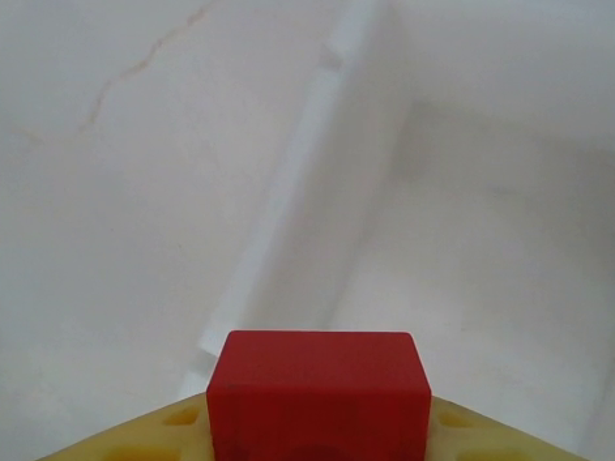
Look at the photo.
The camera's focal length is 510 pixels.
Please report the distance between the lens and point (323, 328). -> 7.8 inches
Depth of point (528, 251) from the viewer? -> 7.3 inches
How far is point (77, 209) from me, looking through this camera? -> 9.9 inches
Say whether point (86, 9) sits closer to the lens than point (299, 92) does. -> No
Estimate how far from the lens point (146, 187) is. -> 9.5 inches
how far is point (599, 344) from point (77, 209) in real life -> 9.2 inches
